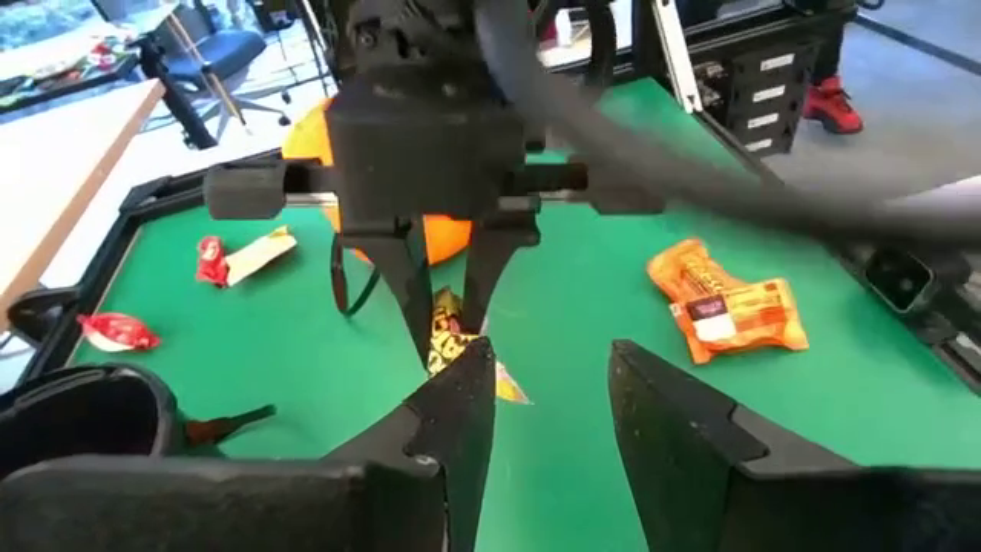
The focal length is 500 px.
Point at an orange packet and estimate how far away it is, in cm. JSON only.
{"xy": [744, 319], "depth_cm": 34.9}
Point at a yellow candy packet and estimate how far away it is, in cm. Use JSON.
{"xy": [448, 342], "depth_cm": 22.3}
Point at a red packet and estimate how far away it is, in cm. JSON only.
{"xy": [212, 266], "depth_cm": 53.6}
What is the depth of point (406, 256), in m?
0.208
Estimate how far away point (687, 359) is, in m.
0.364
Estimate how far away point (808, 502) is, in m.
0.046
